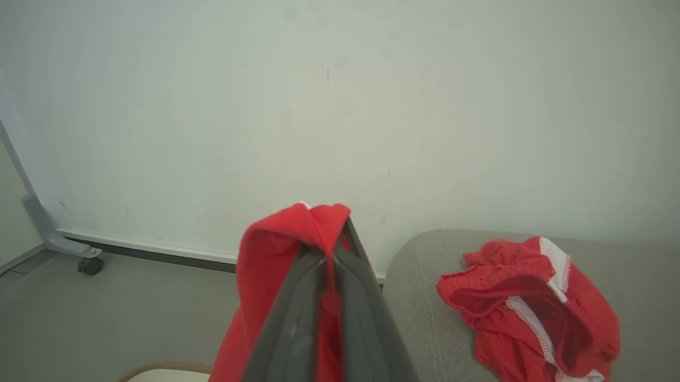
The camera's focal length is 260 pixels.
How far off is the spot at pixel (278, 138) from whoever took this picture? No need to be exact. 59 cm.
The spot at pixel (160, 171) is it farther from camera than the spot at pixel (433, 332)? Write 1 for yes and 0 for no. 1
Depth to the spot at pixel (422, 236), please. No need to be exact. 49 cm.
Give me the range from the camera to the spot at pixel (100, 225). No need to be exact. 80 cm.
